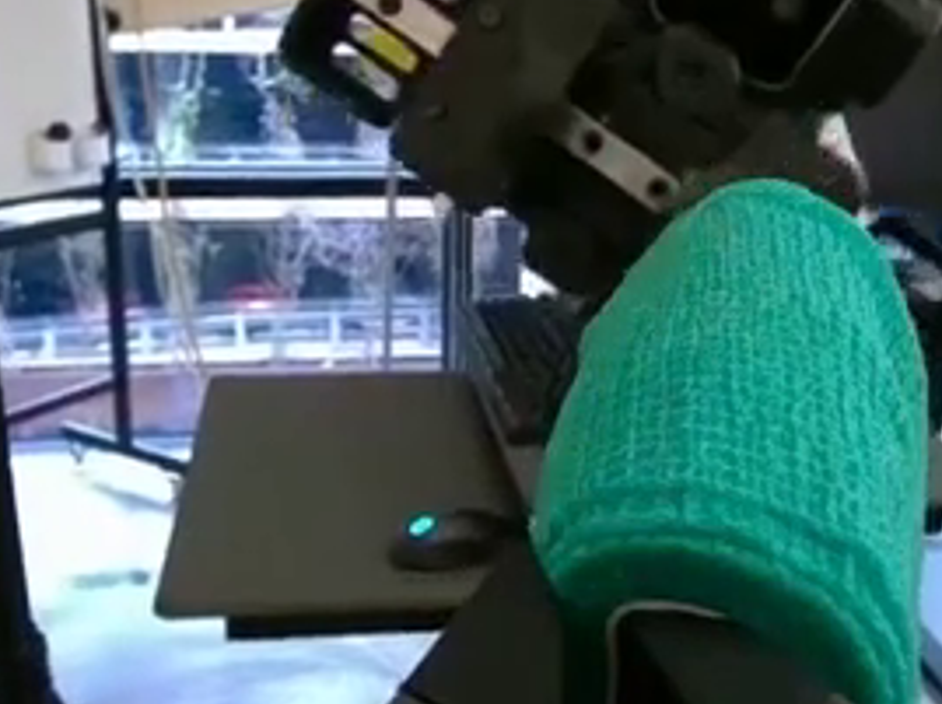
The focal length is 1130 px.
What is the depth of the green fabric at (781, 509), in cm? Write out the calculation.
Real size ≈ 3.4 cm
Opposite edges: (537, 509), (922, 509)
Apparent size = 922 - 537 = 385 px
Distance = focal length · real size / apparent size = 1130 · 3.4 / 385 = 10.0 cm
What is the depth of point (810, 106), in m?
0.267
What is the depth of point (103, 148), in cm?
314.5
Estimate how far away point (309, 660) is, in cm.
251.0
